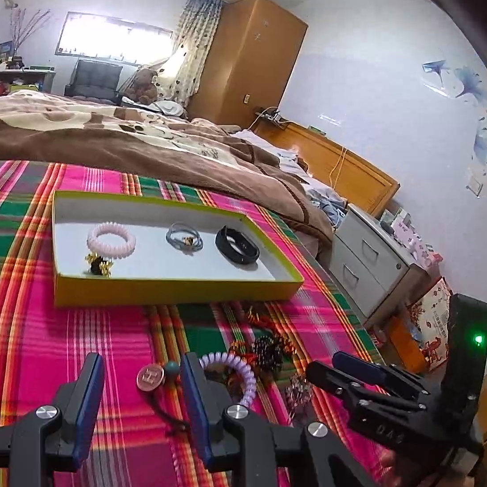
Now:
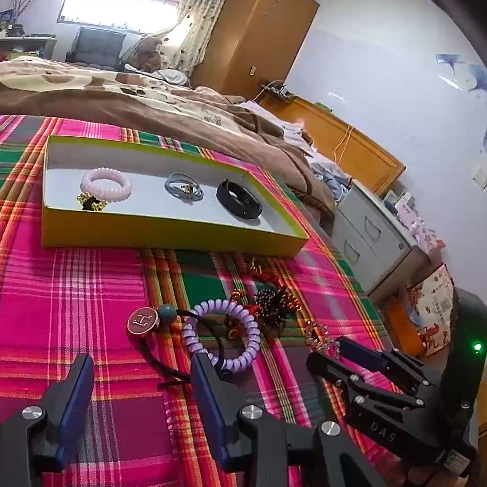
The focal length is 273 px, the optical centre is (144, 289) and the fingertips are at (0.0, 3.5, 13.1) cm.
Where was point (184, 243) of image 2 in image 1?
[185, 298]
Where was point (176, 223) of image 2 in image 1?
[178, 283]
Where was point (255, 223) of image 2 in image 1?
[253, 268]
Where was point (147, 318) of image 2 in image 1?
[154, 375]
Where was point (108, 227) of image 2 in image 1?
[115, 289]
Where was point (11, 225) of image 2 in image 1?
[25, 285]
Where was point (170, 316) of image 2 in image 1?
[175, 371]
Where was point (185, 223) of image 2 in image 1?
[187, 283]
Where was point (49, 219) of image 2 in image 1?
[60, 283]
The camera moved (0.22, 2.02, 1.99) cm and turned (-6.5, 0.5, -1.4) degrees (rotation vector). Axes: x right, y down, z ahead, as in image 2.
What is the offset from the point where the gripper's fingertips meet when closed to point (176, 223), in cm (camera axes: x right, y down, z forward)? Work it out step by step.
Match in image 1: (178, 283)
Lens distortion: small
Without the rotation = (178, 283) rotated by (6.5, -0.5, 1.4) degrees = (176, 253)
Parallax in y = 253 - 223 = 30 px
Pixels from centre = 253 - 289 = -36 px
Depth = (focal length * move down - pixels from centre * move ahead) / parallax = (273 * 2.02 - (-36) * 1.99) / 30 = (551.46 - (-71.64)) / 30 = 623.1 / 30 = 20.8 cm
Right of the camera ~ 2.5 cm
Down from the camera ~ -5.2 cm
Offset = (right, down, depth) - fingertips = (2.5, -5.2, 20.8) - (0.0, 3.5, 13.1) = (2.5, -8.7, 7.7) cm
Between the fingers? no
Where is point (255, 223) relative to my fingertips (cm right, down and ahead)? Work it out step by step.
Match in image 1: (253, 268)
Lens distortion: too large to triangulate
Estimated depth ~ 31.2 cm
Right of the camera ~ 13.8 cm
Down from the camera ~ -8.1 cm
Offset = (right, down, depth) - fingertips = (13.8, -8.1, 31.2) - (0.0, 3.5, 13.1) = (13.8, -11.6, 18.1) cm
Between the fingers? no
